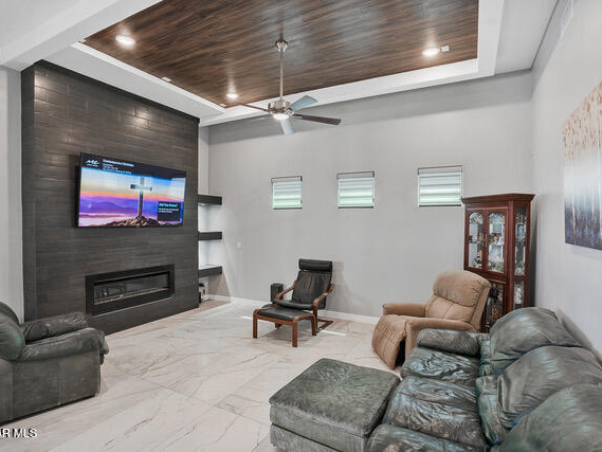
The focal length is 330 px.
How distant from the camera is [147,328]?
15.7 feet

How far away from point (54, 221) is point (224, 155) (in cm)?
314

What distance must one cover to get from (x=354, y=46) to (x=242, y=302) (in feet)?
15.0

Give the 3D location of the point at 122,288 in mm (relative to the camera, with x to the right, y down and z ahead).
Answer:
(-2559, 893, 4758)

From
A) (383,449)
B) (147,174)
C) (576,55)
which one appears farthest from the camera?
(147,174)

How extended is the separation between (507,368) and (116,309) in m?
4.62

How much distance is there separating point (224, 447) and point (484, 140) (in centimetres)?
444

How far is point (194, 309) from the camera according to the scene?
5821 mm

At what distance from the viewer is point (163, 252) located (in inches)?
208

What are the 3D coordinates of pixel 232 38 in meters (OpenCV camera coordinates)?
(-0.73, -2.00, 3.54)

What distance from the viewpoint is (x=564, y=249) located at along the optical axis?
2522 mm

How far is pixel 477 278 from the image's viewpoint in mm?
3418

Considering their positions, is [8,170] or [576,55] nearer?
[576,55]

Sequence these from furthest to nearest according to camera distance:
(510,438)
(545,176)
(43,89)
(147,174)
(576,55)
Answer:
(147,174) → (43,89) → (545,176) → (576,55) → (510,438)

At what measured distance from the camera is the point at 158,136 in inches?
204

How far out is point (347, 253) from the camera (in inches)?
205

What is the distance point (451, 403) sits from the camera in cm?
195

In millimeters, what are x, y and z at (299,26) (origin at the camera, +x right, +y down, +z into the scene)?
(-11, -1999, 3334)

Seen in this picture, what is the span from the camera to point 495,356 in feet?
7.12

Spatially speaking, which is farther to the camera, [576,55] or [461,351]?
[461,351]

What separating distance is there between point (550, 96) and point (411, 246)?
7.81ft

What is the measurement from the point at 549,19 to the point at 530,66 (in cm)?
111

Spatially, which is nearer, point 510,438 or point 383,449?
point 510,438
